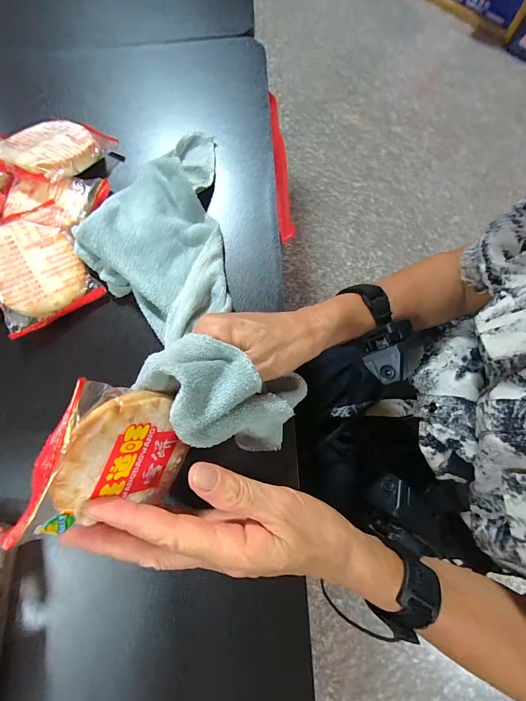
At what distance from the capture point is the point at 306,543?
0.18m

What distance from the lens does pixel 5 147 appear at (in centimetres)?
29.9

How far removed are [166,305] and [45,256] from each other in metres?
0.12

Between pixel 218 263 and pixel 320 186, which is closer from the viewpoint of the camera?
pixel 218 263

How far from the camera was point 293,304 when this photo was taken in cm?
110.1

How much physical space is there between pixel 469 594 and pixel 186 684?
0.737 ft

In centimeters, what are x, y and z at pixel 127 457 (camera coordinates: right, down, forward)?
(-7.7, 6.1, 17.6)

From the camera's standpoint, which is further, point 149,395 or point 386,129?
point 386,129

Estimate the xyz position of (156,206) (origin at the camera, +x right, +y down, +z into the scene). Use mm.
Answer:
(-99, -133, 286)

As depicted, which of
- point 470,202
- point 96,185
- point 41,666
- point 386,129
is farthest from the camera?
point 386,129

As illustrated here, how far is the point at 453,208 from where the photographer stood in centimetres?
120.6

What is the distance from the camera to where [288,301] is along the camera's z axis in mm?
1102

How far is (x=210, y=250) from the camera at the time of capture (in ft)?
0.96

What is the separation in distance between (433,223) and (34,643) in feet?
4.72

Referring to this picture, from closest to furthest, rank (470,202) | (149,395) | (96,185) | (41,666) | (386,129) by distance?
1. (149,395)
2. (41,666)
3. (96,185)
4. (470,202)
5. (386,129)

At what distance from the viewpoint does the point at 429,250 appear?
3.775ft

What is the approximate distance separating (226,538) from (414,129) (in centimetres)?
168.1

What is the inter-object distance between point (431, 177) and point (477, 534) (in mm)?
1392

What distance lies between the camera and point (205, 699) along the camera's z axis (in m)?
0.23

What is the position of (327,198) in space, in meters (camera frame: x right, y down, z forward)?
(0.259, -0.605, 1.231)

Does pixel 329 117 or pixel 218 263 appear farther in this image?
pixel 329 117

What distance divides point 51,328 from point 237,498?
0.24m

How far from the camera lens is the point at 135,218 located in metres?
0.28
